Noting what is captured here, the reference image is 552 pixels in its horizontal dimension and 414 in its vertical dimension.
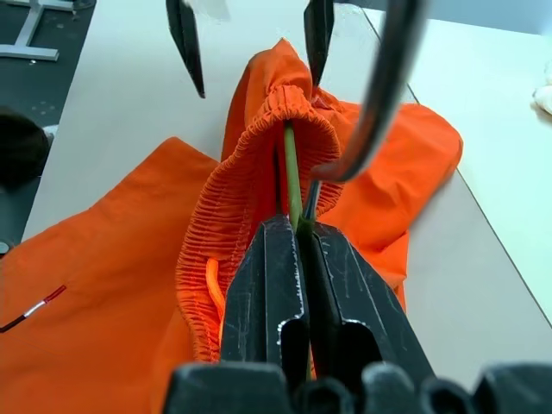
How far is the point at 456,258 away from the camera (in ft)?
0.92

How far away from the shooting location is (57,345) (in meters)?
0.18

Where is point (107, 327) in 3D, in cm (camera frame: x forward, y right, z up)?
(19.0, -9.3, -7.1)

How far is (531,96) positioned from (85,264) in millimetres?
601

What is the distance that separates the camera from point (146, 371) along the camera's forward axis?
0.18 meters

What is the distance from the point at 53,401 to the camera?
161 mm

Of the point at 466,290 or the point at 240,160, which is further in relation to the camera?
the point at 466,290

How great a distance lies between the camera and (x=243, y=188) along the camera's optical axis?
13.0 cm

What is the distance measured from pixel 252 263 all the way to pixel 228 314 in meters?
0.01

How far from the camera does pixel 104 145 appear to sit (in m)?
0.28

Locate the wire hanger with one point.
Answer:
(293, 185)

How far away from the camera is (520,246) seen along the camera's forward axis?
0.30m

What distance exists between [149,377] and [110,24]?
37.9 cm

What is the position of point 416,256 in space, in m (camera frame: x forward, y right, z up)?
(0.275, 0.115, -0.044)

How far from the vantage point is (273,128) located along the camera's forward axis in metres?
0.12

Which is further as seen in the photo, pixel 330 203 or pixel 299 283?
pixel 330 203

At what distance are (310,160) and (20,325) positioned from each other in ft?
0.59

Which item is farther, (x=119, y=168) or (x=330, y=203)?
(x=119, y=168)
